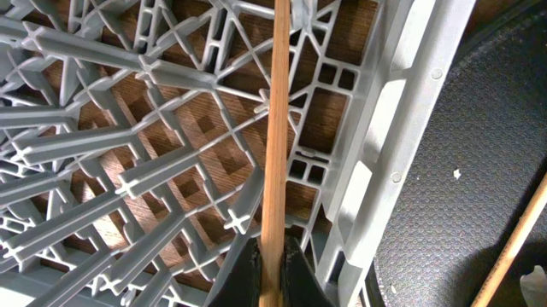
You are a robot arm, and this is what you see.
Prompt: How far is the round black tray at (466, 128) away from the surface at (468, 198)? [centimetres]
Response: 5.1 centimetres

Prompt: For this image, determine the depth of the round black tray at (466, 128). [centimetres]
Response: 18.9 centimetres

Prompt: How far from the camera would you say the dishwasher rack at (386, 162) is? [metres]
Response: 0.105 metres

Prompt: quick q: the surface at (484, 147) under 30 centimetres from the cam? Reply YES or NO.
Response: YES

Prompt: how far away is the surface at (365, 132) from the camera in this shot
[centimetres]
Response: 13.3 centimetres

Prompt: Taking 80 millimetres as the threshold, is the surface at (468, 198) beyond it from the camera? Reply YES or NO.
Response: YES

